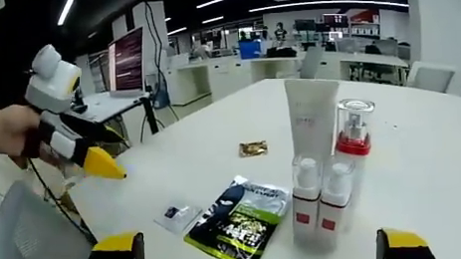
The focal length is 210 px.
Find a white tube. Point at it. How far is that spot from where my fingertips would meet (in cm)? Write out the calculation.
Where the fingertips would meet: pixel (277, 226), depth ~ 12.8 cm
White tube: pixel (310, 98), depth ~ 22.2 cm
Ahead = object depth - fingertip depth = 22.2 - 12.8 = 9.4 cm
Right of the fingertips ~ 4.3 cm
Down from the fingertips ~ -10.2 cm
Total distance = sqrt(ahead**2 + right**2 + down**2) = sqrt(9.4**2 + 4.3**2 + (-10.2)**2) = 14.5 cm
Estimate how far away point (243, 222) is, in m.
0.284
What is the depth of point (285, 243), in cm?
25.0
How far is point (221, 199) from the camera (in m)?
0.336
